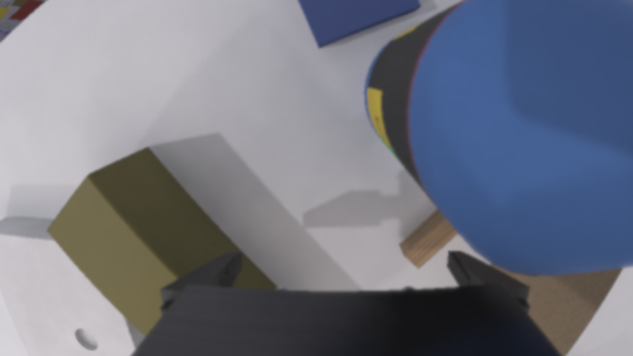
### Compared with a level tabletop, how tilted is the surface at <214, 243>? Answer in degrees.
About 90°

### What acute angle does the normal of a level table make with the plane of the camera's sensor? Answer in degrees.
About 74°

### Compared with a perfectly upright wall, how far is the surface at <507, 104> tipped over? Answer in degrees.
About 31°

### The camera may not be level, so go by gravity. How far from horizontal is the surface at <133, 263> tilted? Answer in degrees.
About 0°

